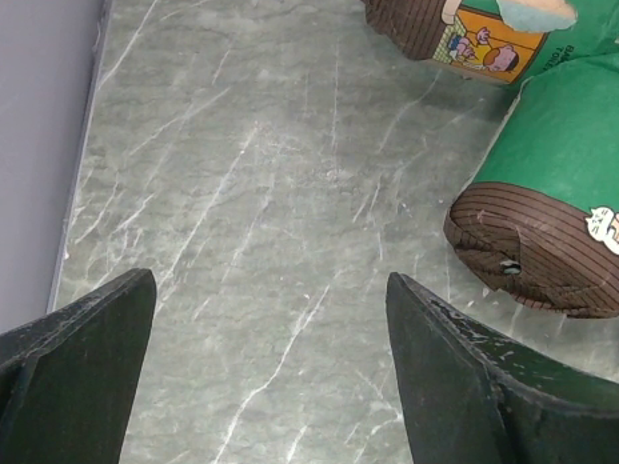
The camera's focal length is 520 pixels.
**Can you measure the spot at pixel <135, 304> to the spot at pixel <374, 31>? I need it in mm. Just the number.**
330

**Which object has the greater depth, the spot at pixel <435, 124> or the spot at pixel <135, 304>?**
spot at pixel <435, 124>

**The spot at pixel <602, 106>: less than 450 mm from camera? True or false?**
true

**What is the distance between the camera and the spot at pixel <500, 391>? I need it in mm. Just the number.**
77

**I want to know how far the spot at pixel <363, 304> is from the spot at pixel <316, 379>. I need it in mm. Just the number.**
61

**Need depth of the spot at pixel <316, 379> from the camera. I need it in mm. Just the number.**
366

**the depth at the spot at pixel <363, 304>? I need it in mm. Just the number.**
372

